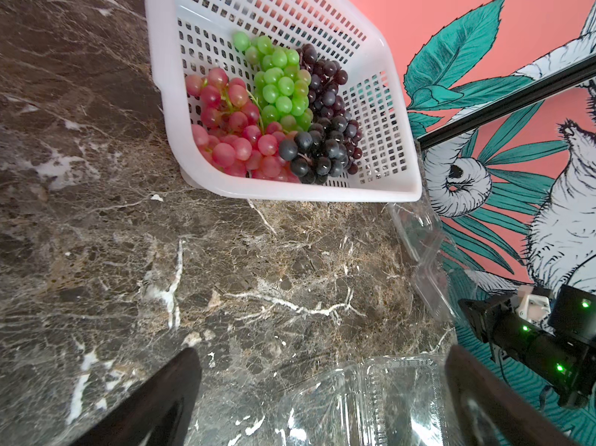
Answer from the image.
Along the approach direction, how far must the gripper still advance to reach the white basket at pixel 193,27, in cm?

27.7cm.

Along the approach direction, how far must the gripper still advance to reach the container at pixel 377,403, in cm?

14.8cm.

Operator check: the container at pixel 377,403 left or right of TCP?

Right.

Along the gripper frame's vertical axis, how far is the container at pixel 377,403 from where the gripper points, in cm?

30.1cm down.

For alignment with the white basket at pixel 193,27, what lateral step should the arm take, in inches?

5.5in left.

